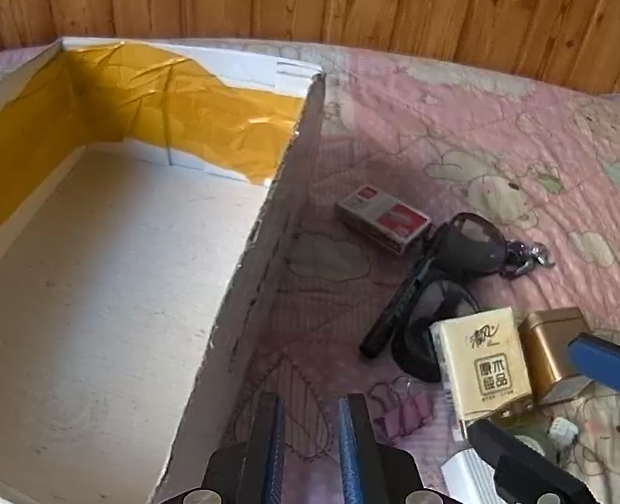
[INFO] nearest to cam (the spot at (x=597, y=492)|the spot at (x=330, y=217)): the spot at (x=597, y=492)
[INFO] camera depth of the spot at (x=277, y=441): 4 in
[INFO] measured depth of the spot at (x=159, y=85): 14 in
[INFO] 3D distance between the spot at (x=581, y=325) and the spot at (x=159, y=85): 14 in
[INFO] extra depth of the spot at (x=591, y=323) over the spot at (x=581, y=325): 2 in
[INFO] the spot at (x=286, y=397) depth value: 11 in
[INFO] spatial distance the spot at (x=330, y=217) to the spot at (x=597, y=492): 11 in
